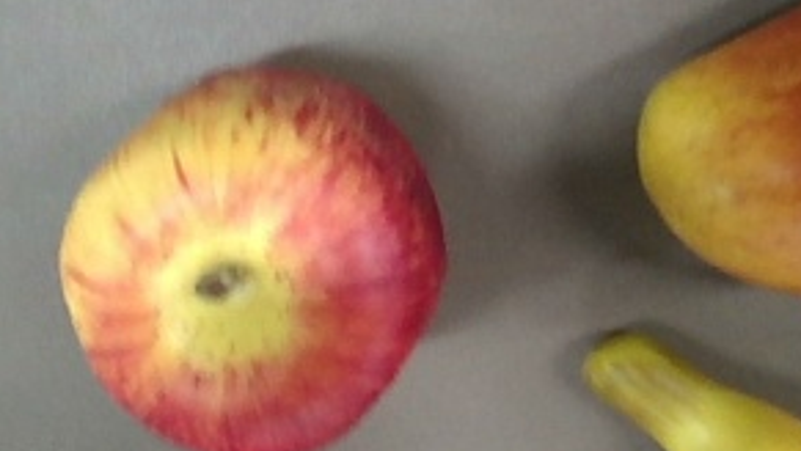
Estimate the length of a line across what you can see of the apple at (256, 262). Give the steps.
Physical size ≈ 6.3 cm
Edges: (132, 138), (383, 388)
Size in the image = √((383 - 132)² + (388 - 138)²) = 354 px
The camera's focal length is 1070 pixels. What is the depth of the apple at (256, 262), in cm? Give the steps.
Depth = focal length · physical size / size in the image = 1070 · 6.3 / 354 = 19.0 cm
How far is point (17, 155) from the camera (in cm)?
25.1
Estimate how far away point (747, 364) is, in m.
0.246
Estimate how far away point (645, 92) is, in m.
0.236
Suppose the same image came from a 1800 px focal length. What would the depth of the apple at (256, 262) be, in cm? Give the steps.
Depth = focal length · physical size / size in the image = 1800 · 6.3 / 354 = 32.0 cm
